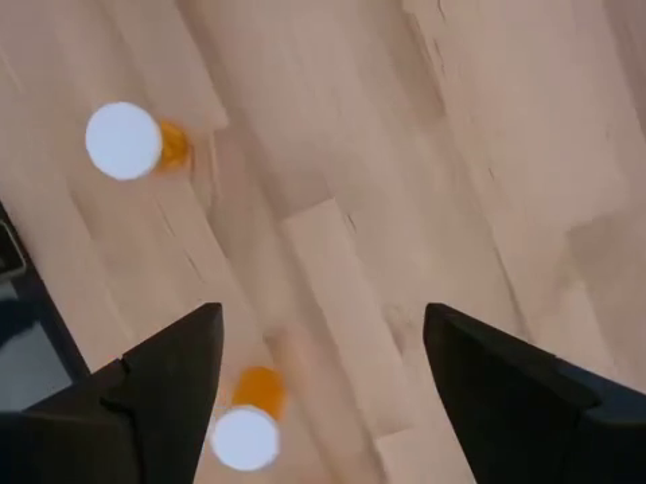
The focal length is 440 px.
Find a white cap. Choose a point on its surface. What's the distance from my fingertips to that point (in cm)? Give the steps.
Where the fingertips would meet: at (329, 319), depth ~ 10.9 cm
White cap: at (124, 135), depth ~ 25.7 cm
Ahead = object depth - fingertip depth = 25.7 - 10.9 = 14.8 cm
Right of the fingertips ~ -10.6 cm
Down from the fingertips ~ -8.3 cm
Distance = sqrt(ahead**2 + right**2 + down**2) = sqrt(14.8**2 + (-10.6)**2 + (-8.3)**2) = 20.0 cm
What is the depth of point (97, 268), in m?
0.347
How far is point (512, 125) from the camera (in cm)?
29.4
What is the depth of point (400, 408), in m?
0.341
